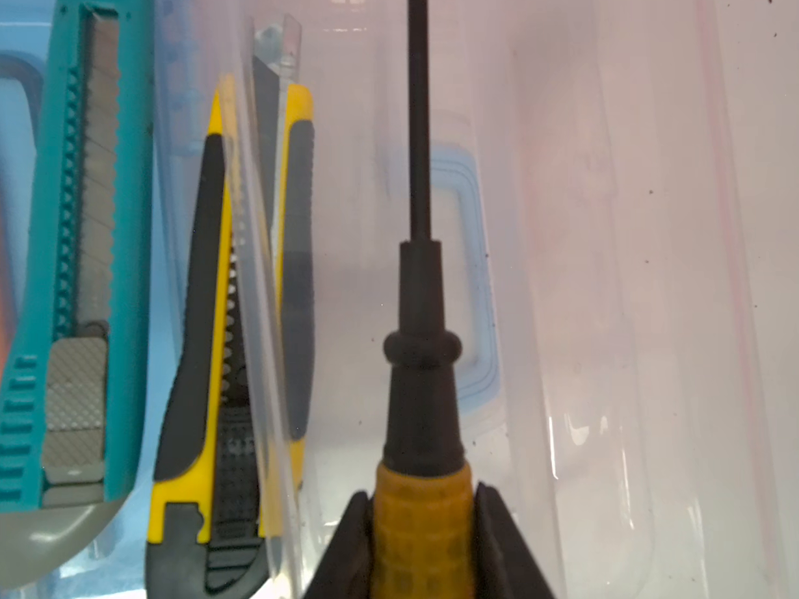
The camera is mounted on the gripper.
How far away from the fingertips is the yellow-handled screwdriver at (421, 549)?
1.8 cm.
